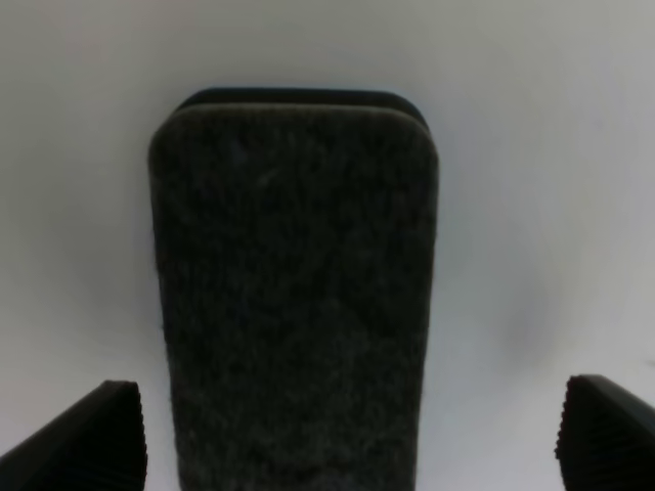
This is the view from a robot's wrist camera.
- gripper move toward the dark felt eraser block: left 0 inches, up 1 inch and back 0 inches
